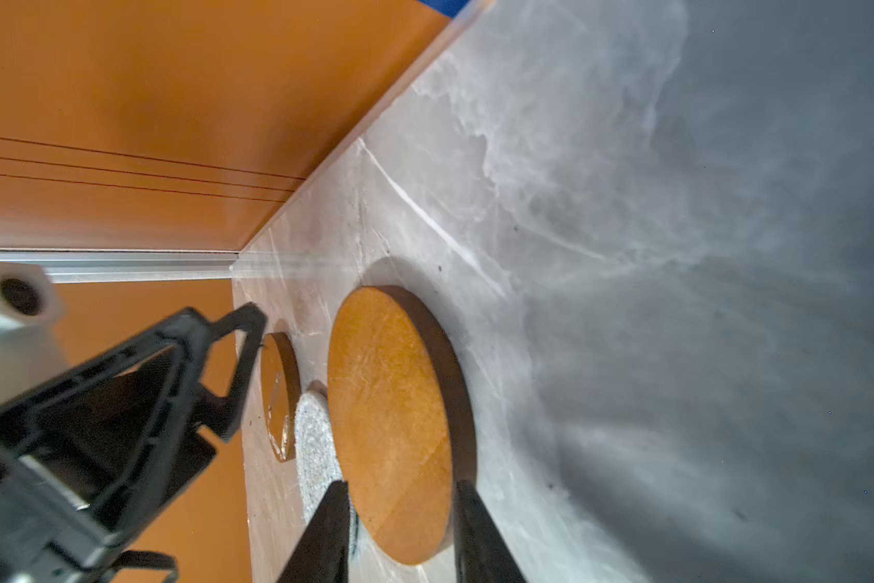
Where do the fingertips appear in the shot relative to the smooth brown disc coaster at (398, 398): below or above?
Below.
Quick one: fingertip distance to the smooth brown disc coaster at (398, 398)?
~1.7 inches.
